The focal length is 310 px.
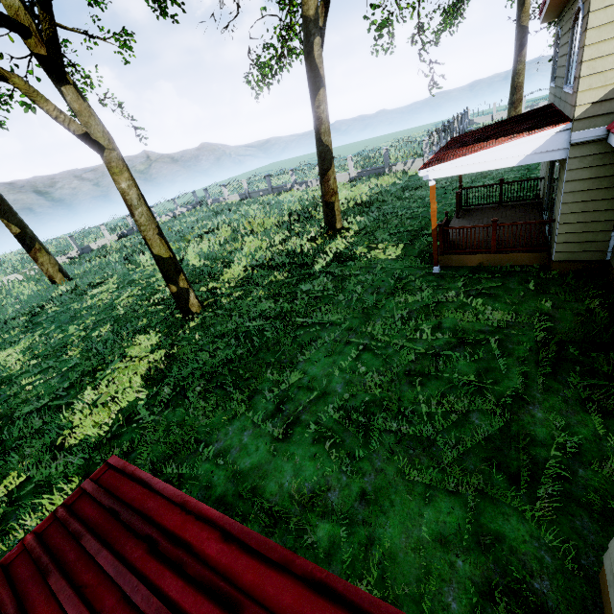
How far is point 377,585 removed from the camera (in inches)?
144

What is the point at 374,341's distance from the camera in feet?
25.0

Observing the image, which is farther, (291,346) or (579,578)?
(291,346)

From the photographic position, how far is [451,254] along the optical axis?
32.1 ft

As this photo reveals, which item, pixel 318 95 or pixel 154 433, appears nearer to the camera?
pixel 154 433

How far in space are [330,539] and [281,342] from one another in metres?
4.89

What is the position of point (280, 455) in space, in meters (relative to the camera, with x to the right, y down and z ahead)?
(-0.47, 2.66, 5.50)

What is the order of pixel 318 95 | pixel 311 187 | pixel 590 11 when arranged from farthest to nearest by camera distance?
pixel 311 187 → pixel 318 95 → pixel 590 11

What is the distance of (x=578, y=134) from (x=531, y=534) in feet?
25.2

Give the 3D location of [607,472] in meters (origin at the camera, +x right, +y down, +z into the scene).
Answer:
(3.97, 2.18, 4.05)

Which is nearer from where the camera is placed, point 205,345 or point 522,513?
point 522,513

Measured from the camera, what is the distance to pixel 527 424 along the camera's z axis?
16.0ft

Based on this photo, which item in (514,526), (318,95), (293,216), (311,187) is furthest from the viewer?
(311,187)

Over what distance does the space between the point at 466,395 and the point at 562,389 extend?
59.1 inches

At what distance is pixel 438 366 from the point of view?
20.7 ft

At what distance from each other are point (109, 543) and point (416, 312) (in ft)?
25.7

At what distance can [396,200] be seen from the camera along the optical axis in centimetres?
1853

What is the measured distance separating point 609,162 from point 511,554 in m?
7.84

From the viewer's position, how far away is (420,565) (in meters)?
3.71

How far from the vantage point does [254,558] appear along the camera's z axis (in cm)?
121

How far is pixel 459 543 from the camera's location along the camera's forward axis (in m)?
3.80

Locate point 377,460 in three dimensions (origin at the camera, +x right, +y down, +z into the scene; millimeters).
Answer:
(1140, 2490, 4965)

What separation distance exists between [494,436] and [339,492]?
102 inches
